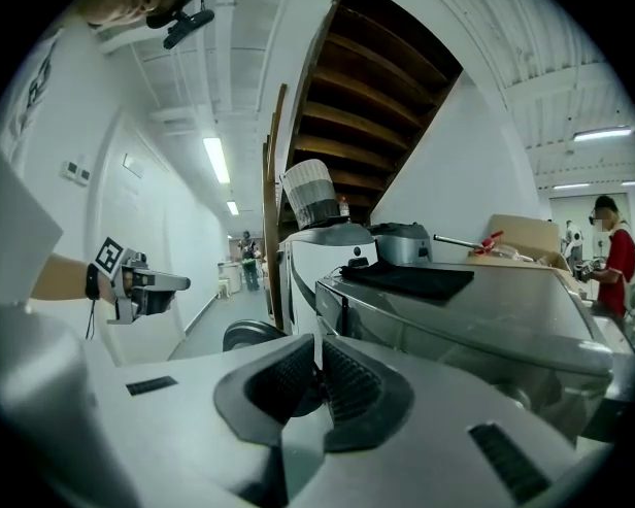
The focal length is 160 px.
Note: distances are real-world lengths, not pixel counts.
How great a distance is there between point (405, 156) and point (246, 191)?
330.0cm

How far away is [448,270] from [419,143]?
1.666 m

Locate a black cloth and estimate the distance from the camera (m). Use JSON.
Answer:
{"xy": [410, 279], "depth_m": 0.357}

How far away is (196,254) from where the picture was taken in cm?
227.2

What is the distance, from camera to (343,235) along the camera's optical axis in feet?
2.762

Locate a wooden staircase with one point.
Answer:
[369,81]

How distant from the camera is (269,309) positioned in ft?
6.791

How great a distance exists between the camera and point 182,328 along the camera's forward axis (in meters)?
1.441

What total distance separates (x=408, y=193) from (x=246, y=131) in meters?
2.166

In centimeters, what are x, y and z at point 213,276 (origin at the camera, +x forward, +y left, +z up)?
(310.3, 232.6, -50.5)

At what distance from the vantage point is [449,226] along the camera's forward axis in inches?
48.53

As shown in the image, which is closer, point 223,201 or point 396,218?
point 396,218

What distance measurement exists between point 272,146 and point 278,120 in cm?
27.5

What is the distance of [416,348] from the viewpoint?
0.163 metres

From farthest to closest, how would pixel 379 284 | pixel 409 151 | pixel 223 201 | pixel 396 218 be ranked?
pixel 223 201 > pixel 396 218 > pixel 409 151 > pixel 379 284

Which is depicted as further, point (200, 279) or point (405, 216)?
point (200, 279)

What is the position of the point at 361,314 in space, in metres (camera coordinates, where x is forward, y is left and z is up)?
(0.272, -0.081, -0.113)

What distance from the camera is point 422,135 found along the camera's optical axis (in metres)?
1.216

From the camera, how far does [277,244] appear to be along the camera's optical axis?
1.754 meters
